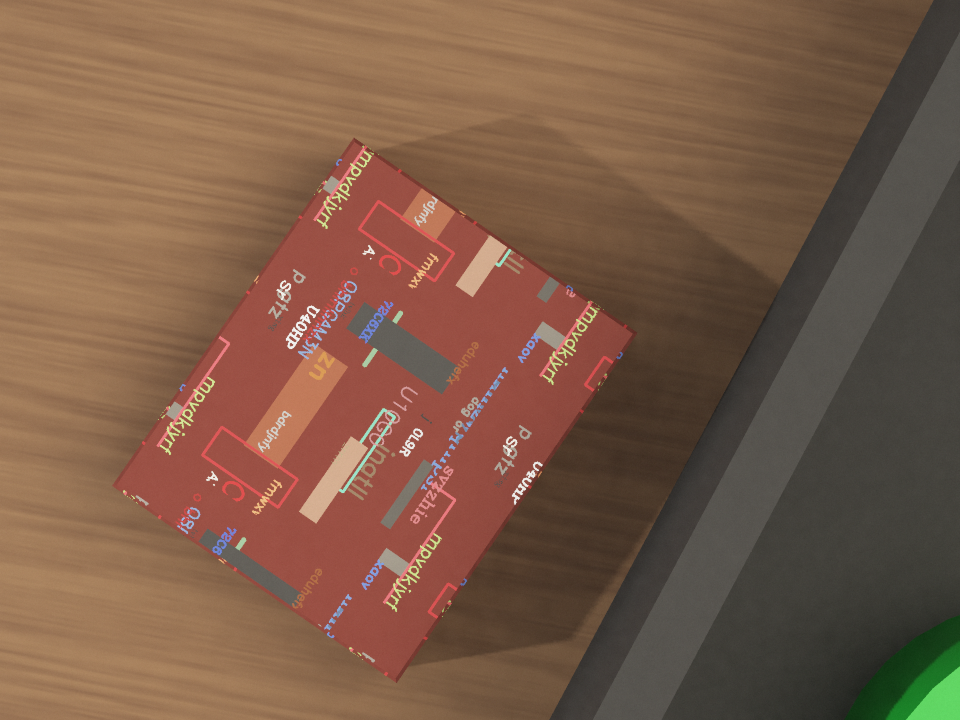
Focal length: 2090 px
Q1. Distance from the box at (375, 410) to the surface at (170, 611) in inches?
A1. 2.8 in

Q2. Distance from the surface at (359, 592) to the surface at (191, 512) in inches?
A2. 1.6 in

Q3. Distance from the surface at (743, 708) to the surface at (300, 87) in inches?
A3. 6.8 in

